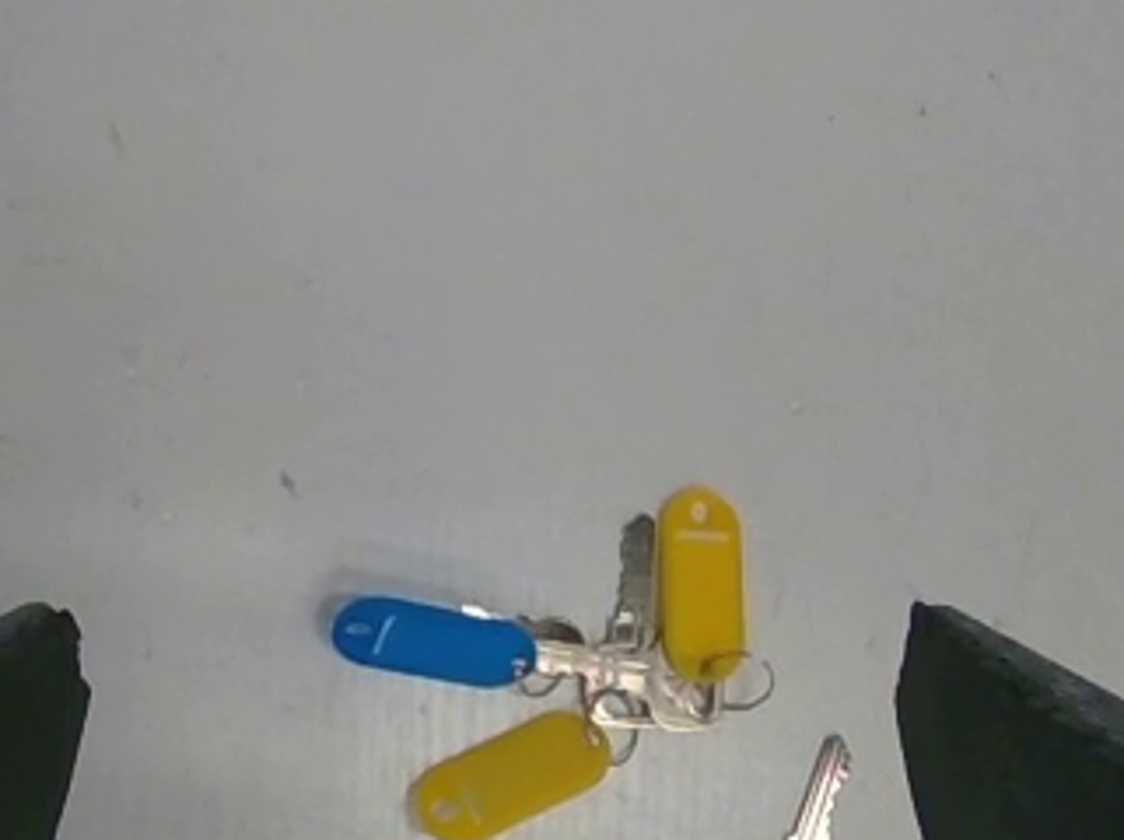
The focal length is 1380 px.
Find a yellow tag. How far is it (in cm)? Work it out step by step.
Position in the image: (540, 764)
Opposite edges: (421, 822), (600, 733)
Apparent size = √((600 - 421)² + (822 - 733)²) = 200 px
Real size ≈ 4.7 cm
Distance = focal length × real size / apparent size = 1380 × 4.7 / 200 = 32.4 cm
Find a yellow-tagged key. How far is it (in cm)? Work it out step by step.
Position in the image: (705, 575)
Opposite edges: (702, 488), (702, 680)
Apparent size = 680 - 488 = 192 px
Real size ≈ 4.8 cm
Distance = focal length × real size / apparent size = 1380 × 4.8 / 192 = 34.5 cm
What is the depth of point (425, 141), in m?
0.344
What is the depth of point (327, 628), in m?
0.321
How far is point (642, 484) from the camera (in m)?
0.348
